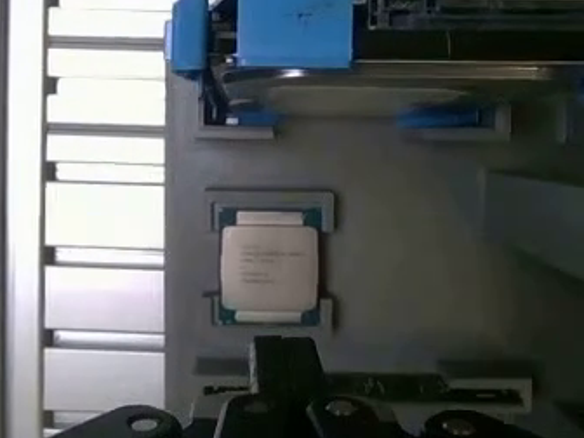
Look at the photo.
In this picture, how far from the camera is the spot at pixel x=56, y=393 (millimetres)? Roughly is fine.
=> approx. 323mm
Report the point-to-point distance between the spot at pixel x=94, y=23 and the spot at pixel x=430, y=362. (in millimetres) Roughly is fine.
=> approx. 218mm
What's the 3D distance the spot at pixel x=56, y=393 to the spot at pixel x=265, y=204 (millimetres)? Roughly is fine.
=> approx. 136mm
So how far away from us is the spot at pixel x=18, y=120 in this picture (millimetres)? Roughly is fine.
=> approx. 305mm
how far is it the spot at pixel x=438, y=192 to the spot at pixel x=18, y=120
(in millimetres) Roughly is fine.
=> approx. 196mm
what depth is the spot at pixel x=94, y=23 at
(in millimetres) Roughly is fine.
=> approx. 302mm
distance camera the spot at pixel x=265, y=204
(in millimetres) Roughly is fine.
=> approx. 301mm
